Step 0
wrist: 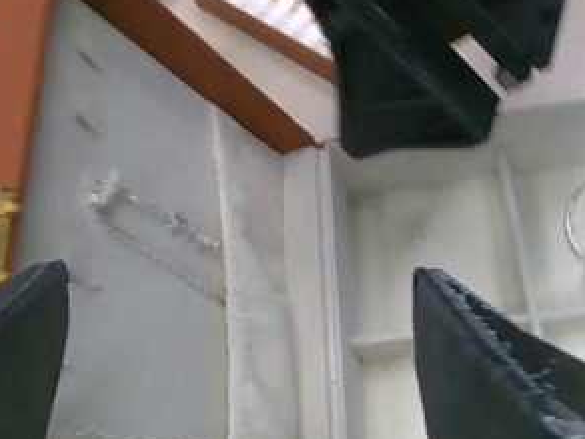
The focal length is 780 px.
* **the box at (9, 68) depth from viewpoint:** 0.216 metres
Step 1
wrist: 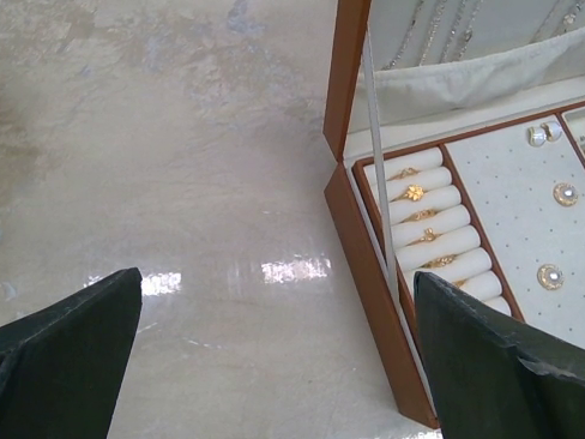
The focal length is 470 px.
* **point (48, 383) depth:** 0.095 metres
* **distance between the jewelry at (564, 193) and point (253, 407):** 0.257 metres
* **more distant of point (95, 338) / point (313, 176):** point (313, 176)
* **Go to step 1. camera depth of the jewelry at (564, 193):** 0.314 metres
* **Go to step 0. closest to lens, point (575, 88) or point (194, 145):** point (194, 145)
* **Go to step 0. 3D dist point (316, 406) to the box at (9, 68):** 0.177 metres
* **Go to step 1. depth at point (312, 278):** 0.345 metres
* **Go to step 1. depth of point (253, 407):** 0.319 metres
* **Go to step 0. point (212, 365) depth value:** 0.287 metres
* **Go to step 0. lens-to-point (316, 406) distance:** 0.316 metres
